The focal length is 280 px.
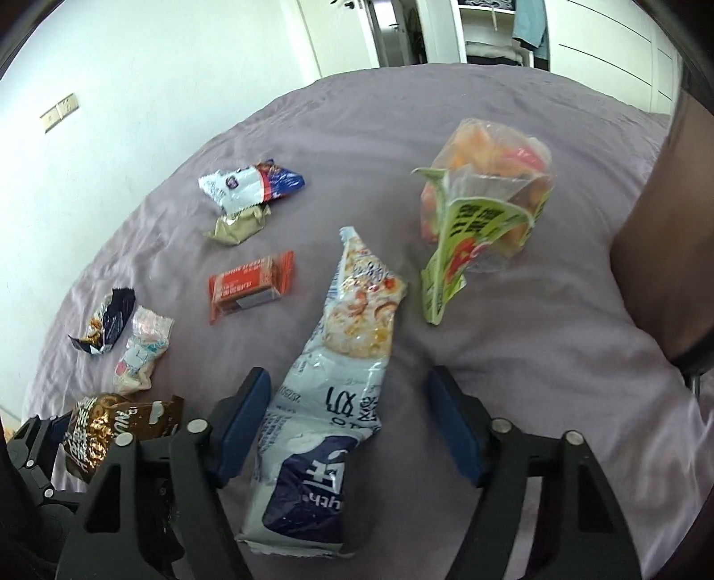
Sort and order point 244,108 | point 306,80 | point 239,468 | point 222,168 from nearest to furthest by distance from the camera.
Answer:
point 239,468 → point 222,168 → point 244,108 → point 306,80

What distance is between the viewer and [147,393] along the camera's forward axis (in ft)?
0.43

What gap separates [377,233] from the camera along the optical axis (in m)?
0.17

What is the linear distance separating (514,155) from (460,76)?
60.4 centimetres

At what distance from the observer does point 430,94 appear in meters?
0.36

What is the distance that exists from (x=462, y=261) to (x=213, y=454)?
0.406ft

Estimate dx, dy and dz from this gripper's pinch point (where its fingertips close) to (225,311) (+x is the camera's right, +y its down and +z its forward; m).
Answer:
(-0.076, -0.028, 0.027)

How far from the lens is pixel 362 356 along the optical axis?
4.05 inches

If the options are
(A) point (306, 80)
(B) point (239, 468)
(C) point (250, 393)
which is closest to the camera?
(B) point (239, 468)

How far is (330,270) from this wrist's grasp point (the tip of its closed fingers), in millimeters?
60

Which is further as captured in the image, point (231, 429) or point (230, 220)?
point (230, 220)

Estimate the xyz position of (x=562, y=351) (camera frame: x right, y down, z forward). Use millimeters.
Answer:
(99, 25, 97)

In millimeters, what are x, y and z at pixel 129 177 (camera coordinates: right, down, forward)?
(-876, -482, 752)

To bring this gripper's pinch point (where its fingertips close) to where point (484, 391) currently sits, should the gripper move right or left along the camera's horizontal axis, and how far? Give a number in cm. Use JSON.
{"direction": "right", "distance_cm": 5.5}

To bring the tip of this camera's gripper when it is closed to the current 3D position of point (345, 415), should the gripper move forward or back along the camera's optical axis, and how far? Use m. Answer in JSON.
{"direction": "back", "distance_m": 0.033}

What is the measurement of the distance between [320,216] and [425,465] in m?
0.17

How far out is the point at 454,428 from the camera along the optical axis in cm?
7.8

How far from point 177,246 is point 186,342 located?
12.4cm

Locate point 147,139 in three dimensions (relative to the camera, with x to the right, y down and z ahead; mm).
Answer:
(-839, -661, 765)

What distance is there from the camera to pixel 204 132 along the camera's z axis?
1.01 m

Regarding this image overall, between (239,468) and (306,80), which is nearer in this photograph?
(239,468)

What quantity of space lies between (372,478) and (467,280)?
10.4cm

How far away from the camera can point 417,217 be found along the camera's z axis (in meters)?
0.17

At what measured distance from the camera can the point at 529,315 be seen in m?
0.11

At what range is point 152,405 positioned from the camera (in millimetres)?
107

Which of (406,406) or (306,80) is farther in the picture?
(306,80)

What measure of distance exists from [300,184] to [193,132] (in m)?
1.22
